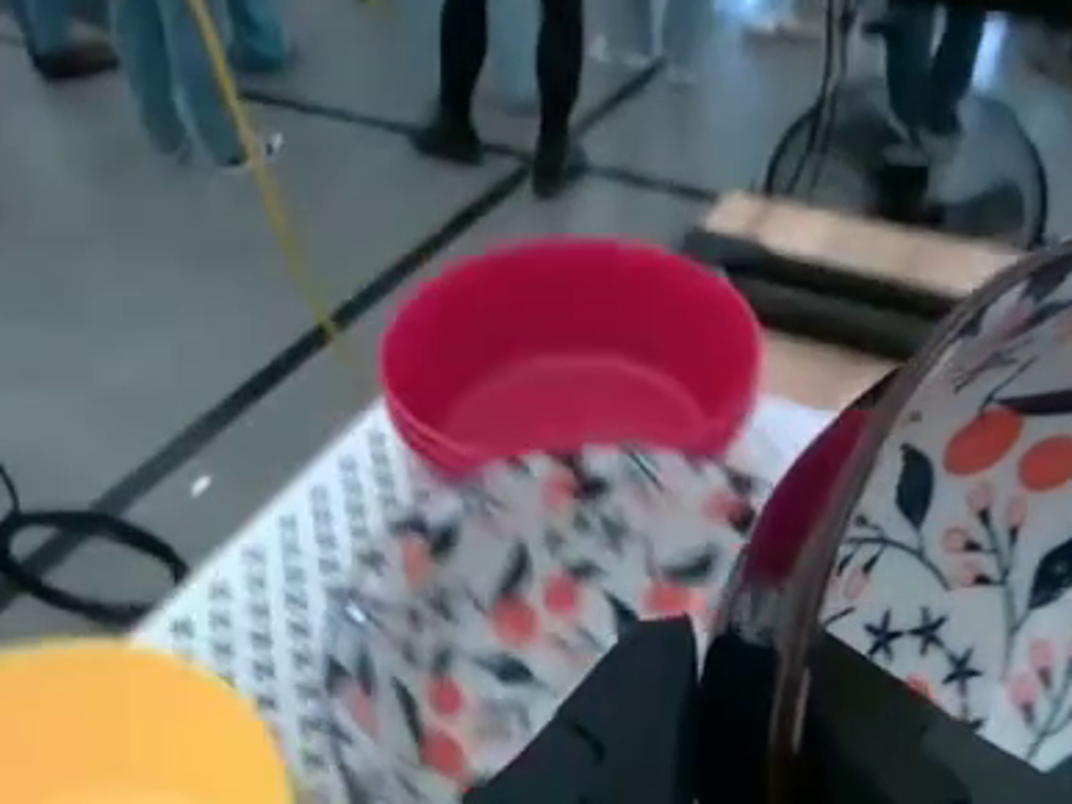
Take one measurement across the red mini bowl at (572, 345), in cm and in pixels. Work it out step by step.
Real span ~ 12.1 cm
Edges: (380, 367), (761, 335)
Span in the image = sqrt((761 - 380)**2 + (367 - 335)**2) = 382 px
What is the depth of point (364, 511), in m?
0.307
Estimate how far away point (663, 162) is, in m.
2.608
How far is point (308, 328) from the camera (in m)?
2.027
